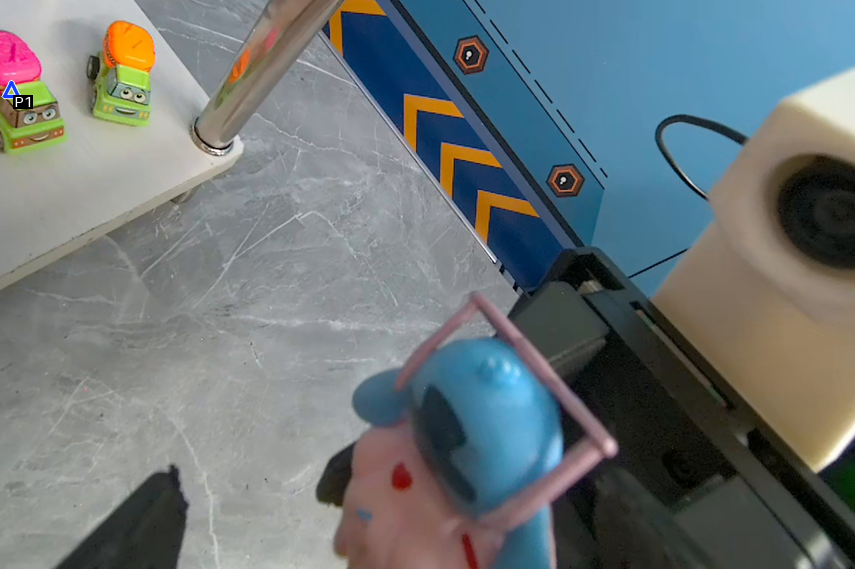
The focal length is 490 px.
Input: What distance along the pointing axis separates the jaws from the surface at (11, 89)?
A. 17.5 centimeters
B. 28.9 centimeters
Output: A
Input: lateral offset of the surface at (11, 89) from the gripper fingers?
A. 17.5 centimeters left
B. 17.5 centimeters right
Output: A
